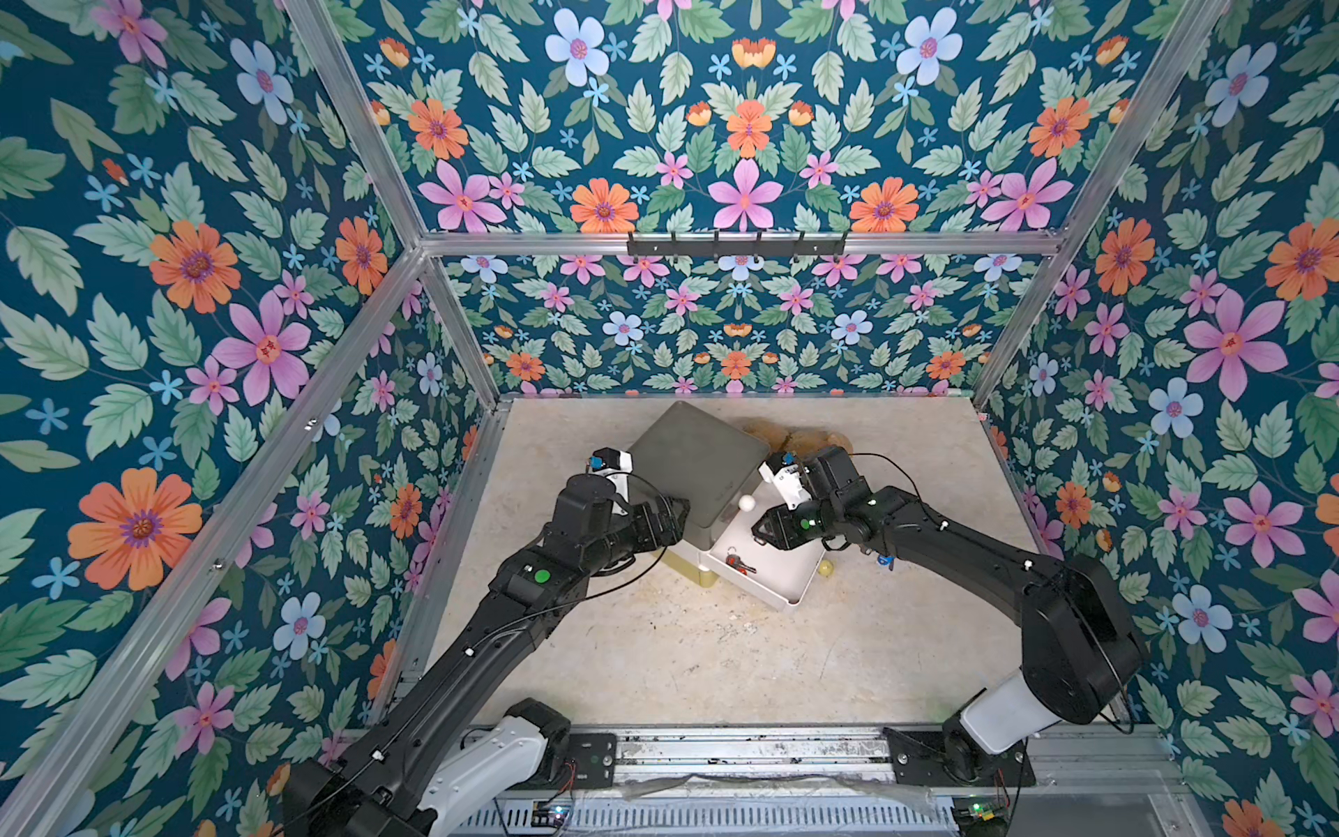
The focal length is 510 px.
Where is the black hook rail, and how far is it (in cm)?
(674, 246), 94.0 cm
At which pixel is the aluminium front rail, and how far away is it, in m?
(687, 779), 0.740 m
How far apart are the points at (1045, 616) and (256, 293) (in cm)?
94.7
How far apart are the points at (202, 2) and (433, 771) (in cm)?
85.8
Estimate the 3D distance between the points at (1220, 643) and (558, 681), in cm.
95.6
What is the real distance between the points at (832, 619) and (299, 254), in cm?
98.4
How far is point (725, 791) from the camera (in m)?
0.74
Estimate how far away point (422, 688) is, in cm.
44.7
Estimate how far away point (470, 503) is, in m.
1.07
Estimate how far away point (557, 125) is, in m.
0.81
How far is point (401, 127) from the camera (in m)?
0.81
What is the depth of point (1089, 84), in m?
0.78
